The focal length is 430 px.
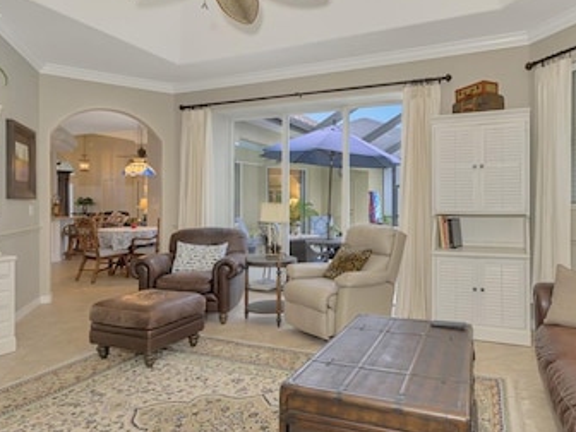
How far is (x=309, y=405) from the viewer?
1617mm

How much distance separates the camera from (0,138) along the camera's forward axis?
4514 millimetres

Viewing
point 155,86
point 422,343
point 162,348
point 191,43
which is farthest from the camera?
point 155,86

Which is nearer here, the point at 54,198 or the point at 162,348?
the point at 162,348

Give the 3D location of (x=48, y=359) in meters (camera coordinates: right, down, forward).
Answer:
(-1.85, 1.12, 3.63)

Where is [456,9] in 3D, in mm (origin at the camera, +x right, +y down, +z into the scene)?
(1540, -1872, 3655)

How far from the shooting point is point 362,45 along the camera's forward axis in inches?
176

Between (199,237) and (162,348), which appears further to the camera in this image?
(199,237)

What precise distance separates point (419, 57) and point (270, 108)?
82.1 inches

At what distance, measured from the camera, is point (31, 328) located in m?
4.51

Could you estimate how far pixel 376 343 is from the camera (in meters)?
2.16

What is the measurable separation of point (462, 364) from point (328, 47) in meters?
3.68

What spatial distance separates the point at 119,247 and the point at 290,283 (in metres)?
4.40

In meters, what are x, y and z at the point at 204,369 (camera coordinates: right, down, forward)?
(-0.59, 1.13, 3.29)

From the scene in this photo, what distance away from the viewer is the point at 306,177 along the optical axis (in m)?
5.97

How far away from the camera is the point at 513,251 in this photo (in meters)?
3.87

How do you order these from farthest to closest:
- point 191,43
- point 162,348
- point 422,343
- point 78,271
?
point 78,271
point 191,43
point 162,348
point 422,343

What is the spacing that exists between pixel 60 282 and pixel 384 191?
5.24 meters

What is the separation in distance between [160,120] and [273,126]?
5.17ft

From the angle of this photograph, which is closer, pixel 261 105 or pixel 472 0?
pixel 472 0

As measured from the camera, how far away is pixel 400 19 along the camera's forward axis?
3.91m

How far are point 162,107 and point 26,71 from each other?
1.61 metres

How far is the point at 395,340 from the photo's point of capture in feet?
7.23
